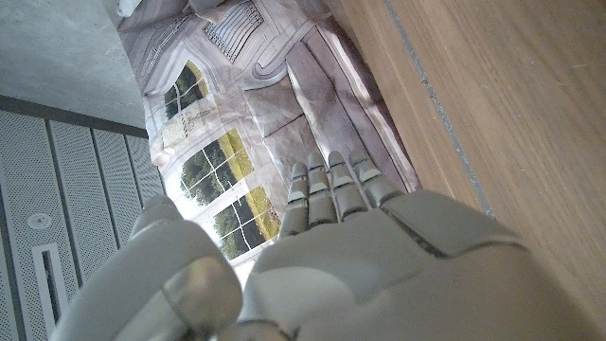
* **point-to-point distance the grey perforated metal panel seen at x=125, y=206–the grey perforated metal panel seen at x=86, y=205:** 18.1 cm
